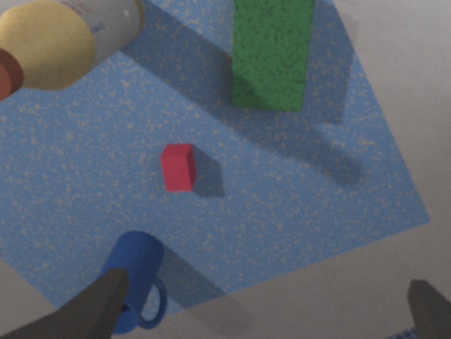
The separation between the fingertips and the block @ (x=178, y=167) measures three hundred twenty-two millimetres.
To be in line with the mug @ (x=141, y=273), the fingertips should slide one hundred sixty millimetres left.
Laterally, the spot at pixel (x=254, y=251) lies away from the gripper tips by thirty millimetres left.
